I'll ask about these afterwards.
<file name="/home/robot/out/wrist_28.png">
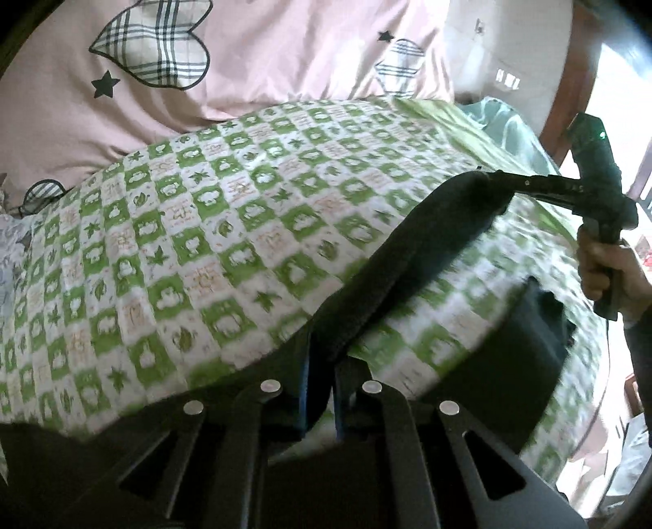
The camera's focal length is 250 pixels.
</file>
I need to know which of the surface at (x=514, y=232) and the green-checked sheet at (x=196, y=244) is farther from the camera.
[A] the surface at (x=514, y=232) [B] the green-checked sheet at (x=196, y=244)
[A] the surface at (x=514, y=232)

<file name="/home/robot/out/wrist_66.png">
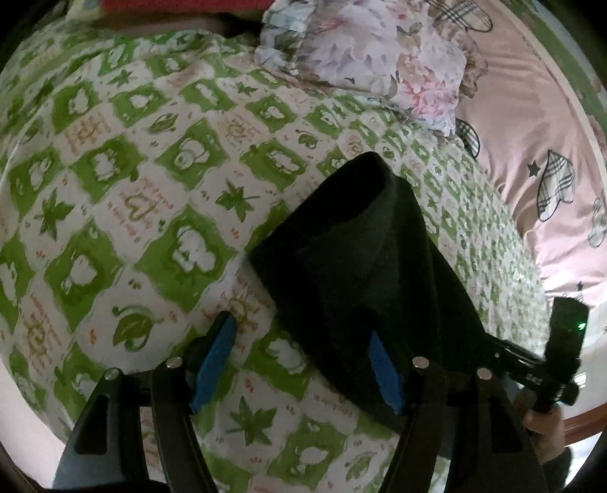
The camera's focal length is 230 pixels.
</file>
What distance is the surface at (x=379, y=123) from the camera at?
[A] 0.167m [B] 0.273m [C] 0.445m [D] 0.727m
[B] 0.273m

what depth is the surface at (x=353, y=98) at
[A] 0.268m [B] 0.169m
[A] 0.268m

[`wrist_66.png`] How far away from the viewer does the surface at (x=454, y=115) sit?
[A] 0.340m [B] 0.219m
[A] 0.340m

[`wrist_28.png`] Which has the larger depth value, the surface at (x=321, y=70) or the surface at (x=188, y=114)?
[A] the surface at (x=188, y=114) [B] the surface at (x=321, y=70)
[B] the surface at (x=321, y=70)

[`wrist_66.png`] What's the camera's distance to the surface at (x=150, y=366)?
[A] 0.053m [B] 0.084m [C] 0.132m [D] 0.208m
[B] 0.084m

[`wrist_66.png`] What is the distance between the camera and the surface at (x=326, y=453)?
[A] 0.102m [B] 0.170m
[A] 0.102m

